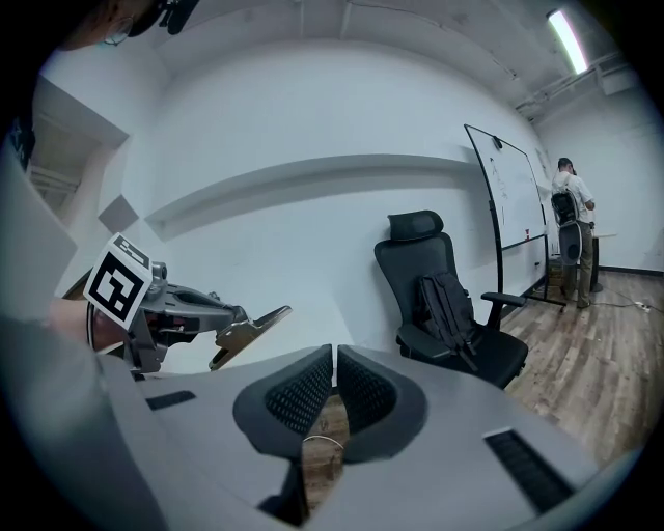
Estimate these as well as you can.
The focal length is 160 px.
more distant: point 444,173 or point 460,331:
Point 444,173
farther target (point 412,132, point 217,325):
Point 412,132
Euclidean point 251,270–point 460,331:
123.9 cm
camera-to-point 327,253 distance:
95.1 cm
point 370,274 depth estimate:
99.6 cm
